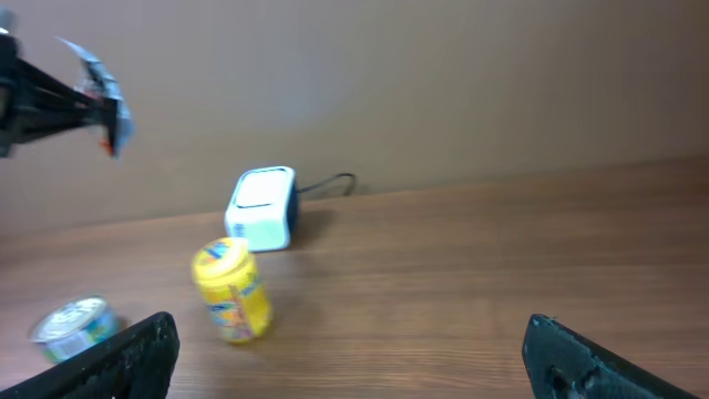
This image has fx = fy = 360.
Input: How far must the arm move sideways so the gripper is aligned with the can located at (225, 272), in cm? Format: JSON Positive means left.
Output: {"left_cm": 11.6}
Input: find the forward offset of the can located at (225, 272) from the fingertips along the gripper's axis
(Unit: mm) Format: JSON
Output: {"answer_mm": 198}
